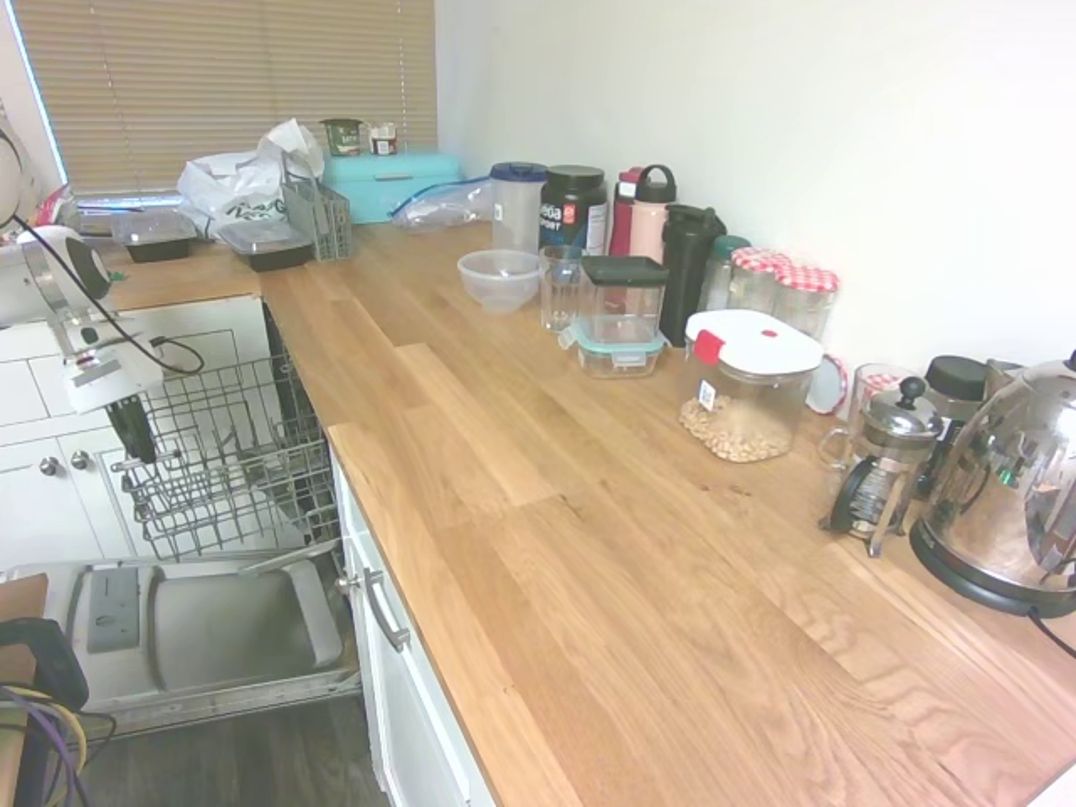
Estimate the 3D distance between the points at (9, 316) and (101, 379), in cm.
14.4
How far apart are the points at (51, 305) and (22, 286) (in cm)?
3.7
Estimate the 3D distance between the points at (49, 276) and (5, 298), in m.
0.06
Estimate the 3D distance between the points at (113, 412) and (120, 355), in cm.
12.3
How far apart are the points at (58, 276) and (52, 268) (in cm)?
1.1
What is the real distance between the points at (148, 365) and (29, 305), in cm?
15.1
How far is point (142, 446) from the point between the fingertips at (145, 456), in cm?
2.1
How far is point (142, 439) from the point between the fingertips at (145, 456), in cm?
2.9
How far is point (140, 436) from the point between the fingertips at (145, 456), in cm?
3.4
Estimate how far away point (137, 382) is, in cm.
90.8
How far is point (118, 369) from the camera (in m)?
0.92
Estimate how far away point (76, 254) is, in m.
0.85
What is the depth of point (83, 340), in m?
0.91
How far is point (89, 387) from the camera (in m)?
0.97
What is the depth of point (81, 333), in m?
0.91
